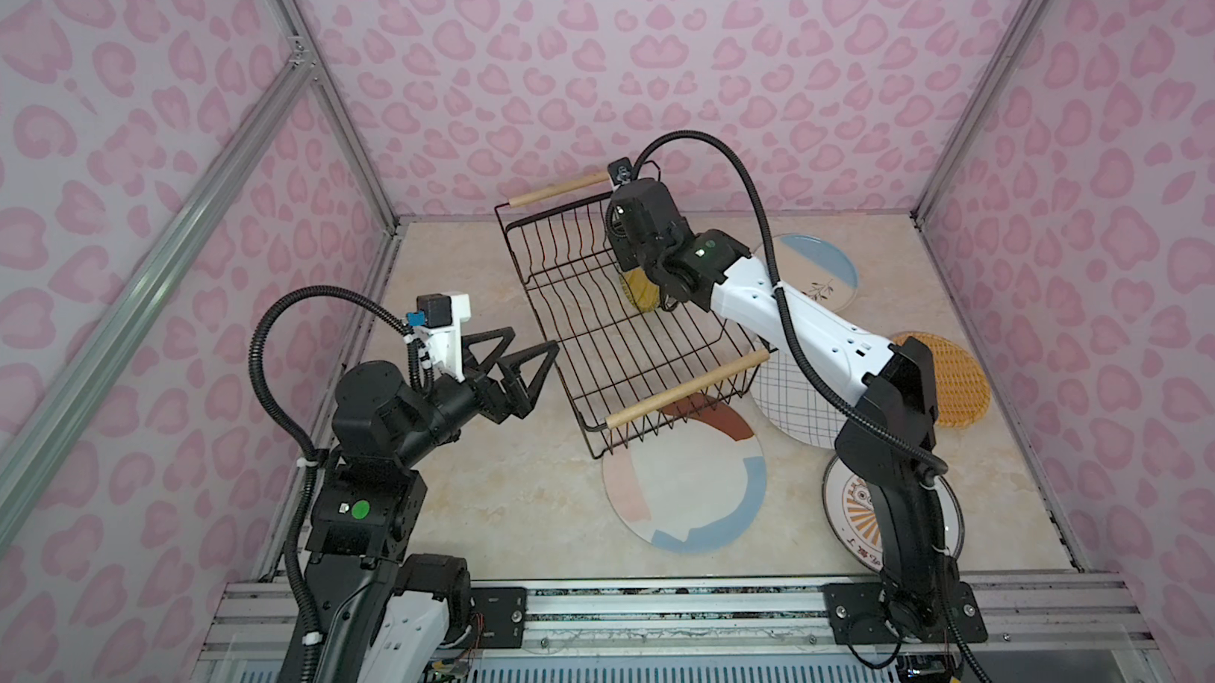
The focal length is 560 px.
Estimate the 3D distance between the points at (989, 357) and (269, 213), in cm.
128.6
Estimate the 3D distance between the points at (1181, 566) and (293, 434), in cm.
104.4
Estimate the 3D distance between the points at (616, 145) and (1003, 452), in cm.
86.2
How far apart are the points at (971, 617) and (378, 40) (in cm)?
124.3
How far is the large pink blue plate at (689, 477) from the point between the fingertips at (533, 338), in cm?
38.4
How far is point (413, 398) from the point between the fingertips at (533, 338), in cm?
16.4
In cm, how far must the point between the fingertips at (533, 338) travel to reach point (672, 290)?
17.8
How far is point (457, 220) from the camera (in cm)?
123.3
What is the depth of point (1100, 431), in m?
0.821
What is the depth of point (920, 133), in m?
1.113
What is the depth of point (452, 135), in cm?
110.9
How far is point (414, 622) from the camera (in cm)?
60.3
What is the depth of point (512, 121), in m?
1.082
